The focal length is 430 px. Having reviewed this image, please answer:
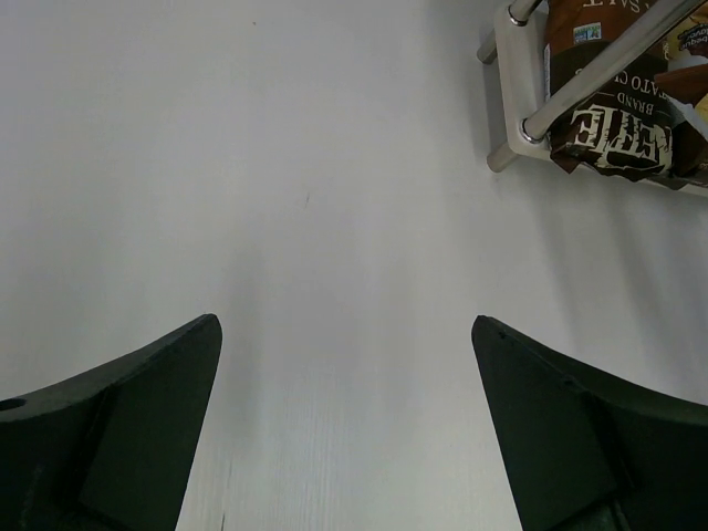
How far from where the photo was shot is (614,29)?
0.425 meters

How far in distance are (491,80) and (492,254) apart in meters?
0.241

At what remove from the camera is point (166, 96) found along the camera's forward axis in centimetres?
39.9

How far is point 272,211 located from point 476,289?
217 millimetres

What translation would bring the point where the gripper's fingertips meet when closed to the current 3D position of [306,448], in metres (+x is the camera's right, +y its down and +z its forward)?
(-0.037, 0.125, 0.196)

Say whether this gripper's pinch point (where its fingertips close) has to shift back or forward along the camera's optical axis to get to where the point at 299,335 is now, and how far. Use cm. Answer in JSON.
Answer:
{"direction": "forward", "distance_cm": 22.2}

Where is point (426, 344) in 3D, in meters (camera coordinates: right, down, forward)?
(0.066, 0.071, 0.405)

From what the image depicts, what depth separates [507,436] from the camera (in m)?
0.120

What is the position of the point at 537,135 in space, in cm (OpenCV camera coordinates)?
(18.3, -13.5, 43.2)

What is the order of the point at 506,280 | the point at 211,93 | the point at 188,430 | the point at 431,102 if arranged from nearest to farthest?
the point at 188,430
the point at 211,93
the point at 506,280
the point at 431,102

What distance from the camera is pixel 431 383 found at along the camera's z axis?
15.57 inches

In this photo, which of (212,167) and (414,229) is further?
(414,229)

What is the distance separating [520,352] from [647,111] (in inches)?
17.89

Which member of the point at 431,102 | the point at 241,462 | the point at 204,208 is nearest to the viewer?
the point at 241,462

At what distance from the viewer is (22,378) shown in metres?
0.302

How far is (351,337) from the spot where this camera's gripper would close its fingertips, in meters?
0.239

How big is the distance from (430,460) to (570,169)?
302 millimetres

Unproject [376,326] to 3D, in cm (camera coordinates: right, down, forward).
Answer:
(1.9, 5.2, 39.5)

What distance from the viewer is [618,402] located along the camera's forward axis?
76 mm

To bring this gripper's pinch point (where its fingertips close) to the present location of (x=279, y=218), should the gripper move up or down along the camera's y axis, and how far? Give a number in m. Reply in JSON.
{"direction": "up", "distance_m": 0.066}

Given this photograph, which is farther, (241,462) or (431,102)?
(431,102)

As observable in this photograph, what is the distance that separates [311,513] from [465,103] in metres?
0.462

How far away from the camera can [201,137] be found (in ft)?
1.306

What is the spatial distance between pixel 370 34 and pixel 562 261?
1.133 ft

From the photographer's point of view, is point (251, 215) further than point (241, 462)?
Yes

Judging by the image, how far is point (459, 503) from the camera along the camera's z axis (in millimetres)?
370

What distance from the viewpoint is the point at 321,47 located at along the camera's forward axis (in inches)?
18.68
